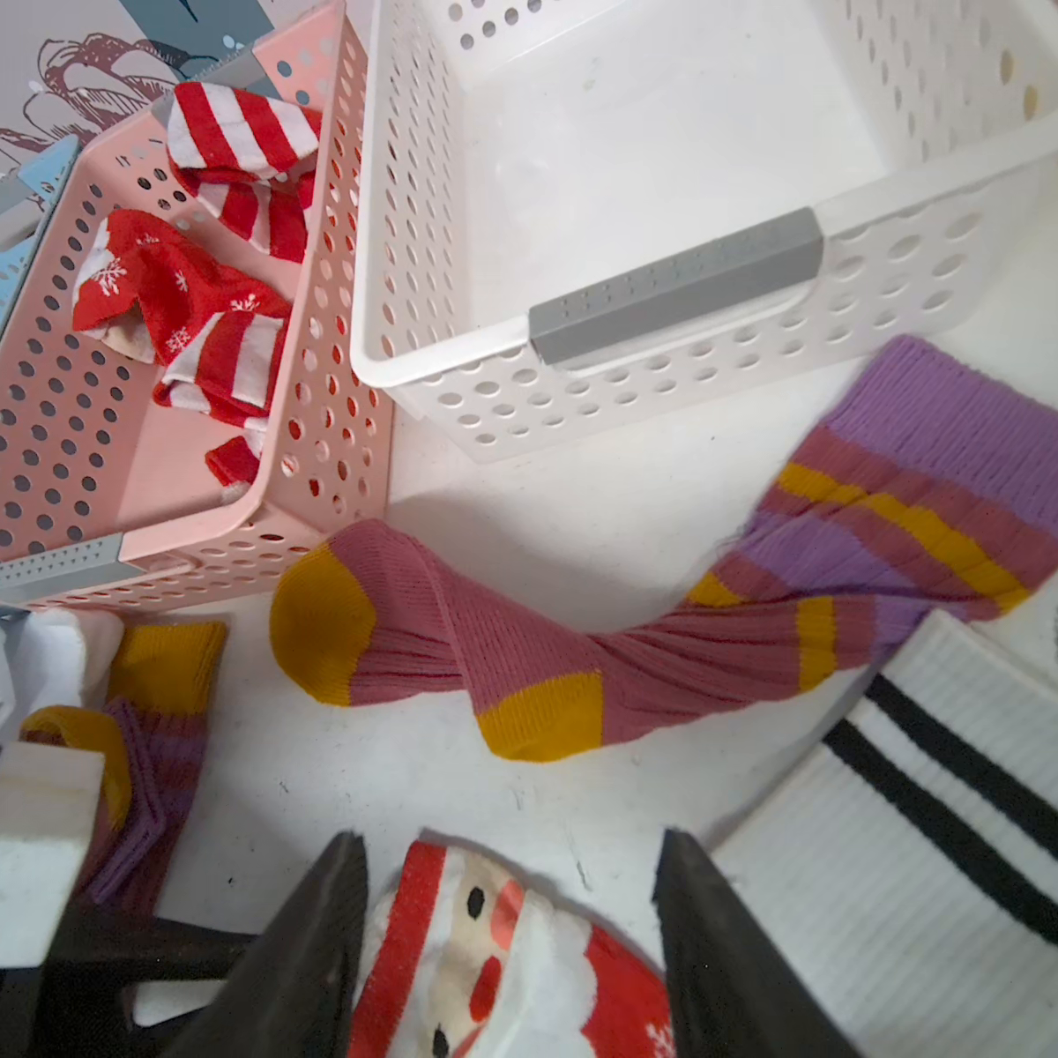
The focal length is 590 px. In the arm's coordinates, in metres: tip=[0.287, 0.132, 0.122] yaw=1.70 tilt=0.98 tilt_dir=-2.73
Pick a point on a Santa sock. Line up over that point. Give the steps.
Santa sock: at (494, 975)
Spot straight below the gripper: (643, 853)
Gap right in the picture ≈ -0.049 m
Gap up in the picture ≈ -0.033 m
Picture right, in the arm's axes = (cos(yaw), sin(yaw)) = (cos(1.70), sin(1.70)) = (-0.129, 0.992)
Picture up, in the arm's axes = (-sin(yaw), cos(yaw)) = (-0.992, -0.129)
Move = gap right * picture right + gap up * picture up = -0.049 * (-0.129, 0.992) + (-0.033) * (-0.992, -0.129) = (0.039, -0.044) m
Goal = tip + move = (0.287, 0.132) + (0.039, -0.044) = (0.326, 0.088) m
Distance to move = sqrt(0.039^2 + (-0.044)^2) = 0.059 m
Lined up already (within 0.02 m)? 0.059 >= 0.02, so no
